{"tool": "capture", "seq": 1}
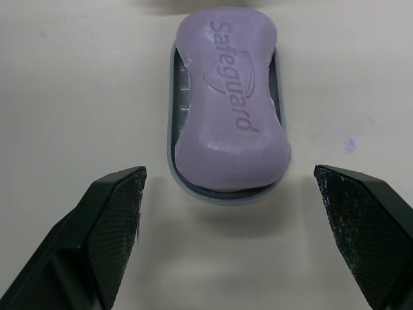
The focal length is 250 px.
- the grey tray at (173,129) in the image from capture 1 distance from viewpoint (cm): 11.5
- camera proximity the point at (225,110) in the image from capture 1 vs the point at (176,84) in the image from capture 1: point at (225,110) in the image from capture 1
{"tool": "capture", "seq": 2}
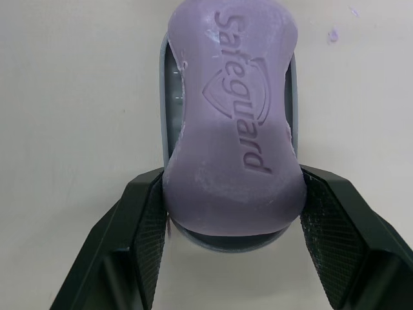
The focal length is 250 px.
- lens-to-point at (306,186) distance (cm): 8.5
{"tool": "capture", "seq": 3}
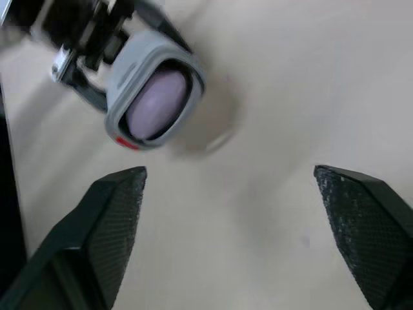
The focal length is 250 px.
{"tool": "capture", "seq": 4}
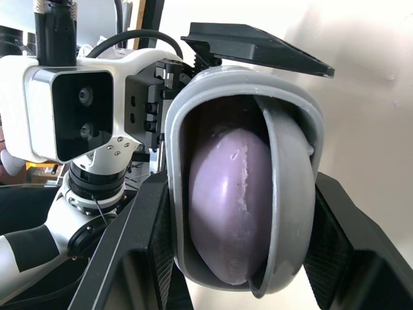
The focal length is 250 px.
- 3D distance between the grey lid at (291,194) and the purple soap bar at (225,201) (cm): 1.5
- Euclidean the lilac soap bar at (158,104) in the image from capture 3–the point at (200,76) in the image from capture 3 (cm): 3.4
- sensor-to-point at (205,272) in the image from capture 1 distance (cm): 10.1
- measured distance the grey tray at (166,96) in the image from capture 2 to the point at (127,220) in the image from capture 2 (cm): 5.5
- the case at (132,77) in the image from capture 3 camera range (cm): 14.2
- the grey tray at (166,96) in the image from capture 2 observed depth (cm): 10.1
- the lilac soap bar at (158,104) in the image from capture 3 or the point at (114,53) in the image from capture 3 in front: lilac soap bar at (158,104) in the image from capture 3
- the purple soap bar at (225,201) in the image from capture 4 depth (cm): 5.7
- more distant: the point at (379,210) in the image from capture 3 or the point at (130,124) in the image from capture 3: point at (130,124) in the image from capture 3
